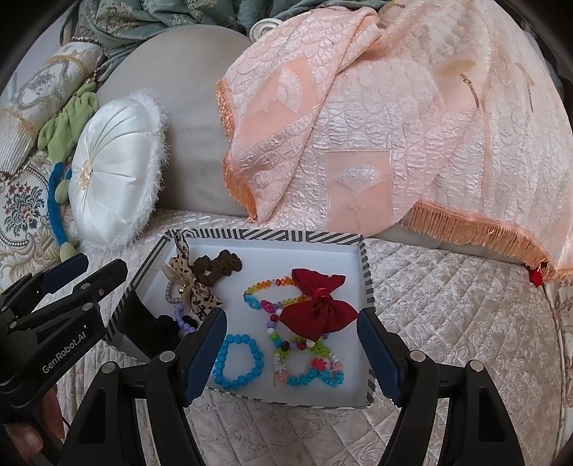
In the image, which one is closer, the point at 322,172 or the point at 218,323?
the point at 218,323

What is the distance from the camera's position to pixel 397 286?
0.276 m

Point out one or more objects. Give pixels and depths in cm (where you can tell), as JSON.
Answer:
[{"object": "brown scrunchie", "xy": [218, 267], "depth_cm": 29.5}, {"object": "blue bead bracelet", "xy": [237, 362]}, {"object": "leopard-print bow", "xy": [195, 286], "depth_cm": 26.5}, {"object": "striped-rim white box", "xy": [365, 272], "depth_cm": 26.7}, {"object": "red bow", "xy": [317, 306], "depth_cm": 23.2}, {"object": "white satin round cushion", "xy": [110, 172], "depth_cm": 30.4}]

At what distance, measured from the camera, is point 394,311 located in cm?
25.0

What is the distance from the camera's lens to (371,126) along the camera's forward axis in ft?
0.823

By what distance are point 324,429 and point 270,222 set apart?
1.076 ft

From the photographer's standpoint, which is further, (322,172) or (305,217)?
(305,217)

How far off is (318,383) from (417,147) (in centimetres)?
30.2

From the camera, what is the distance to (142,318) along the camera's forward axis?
0.224m

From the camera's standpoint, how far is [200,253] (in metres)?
0.347

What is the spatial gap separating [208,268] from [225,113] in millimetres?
270

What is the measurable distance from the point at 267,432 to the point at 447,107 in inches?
17.32

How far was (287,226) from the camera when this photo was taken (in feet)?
1.229

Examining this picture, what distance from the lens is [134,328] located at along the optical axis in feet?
0.693

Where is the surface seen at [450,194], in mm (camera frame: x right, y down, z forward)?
(227, -84, 240)

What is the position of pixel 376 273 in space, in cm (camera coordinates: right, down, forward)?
(12.5, 2.7, 29.7)

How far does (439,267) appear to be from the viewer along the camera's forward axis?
293mm

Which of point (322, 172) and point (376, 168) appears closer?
point (376, 168)
